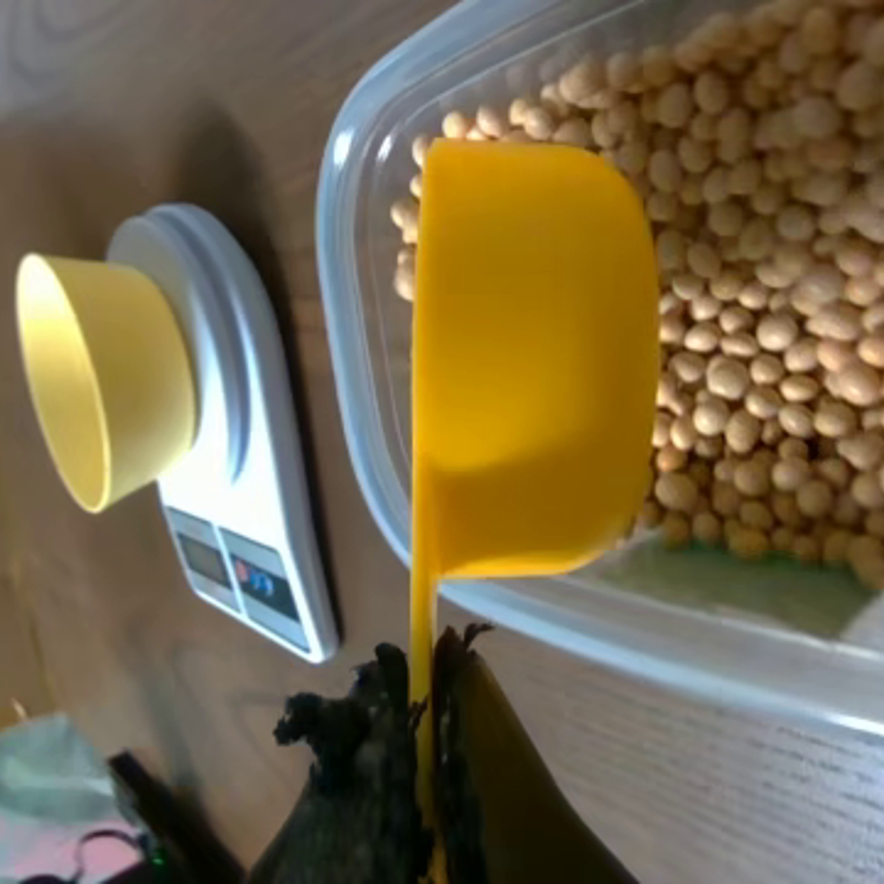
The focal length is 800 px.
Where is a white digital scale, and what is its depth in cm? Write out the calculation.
Location: (236, 492)
Endpoints: (174, 205), (268, 637)
Size in the image = √((268 - 174)² + (637 - 205)²) = 442 px
Actual size ≈ 21.9 cm
Depth = focal length · actual size / size in the image = 800 · 21.9 / 442 = 39.6 cm
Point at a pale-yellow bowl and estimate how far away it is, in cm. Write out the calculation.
Location: (109, 376)
Endpoints: (75, 260), (143, 486)
Size in the image = √((143 - 75)² + (486 - 260)²) = 236 px
Actual size ≈ 10.0 cm
Depth = focal length · actual size / size in the image = 800 · 10.0 / 236 = 33.9 cm
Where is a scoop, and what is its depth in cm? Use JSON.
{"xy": [536, 303], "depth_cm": 9.6}
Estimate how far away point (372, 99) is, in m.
0.166
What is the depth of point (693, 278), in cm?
14.6
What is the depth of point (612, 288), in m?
0.100
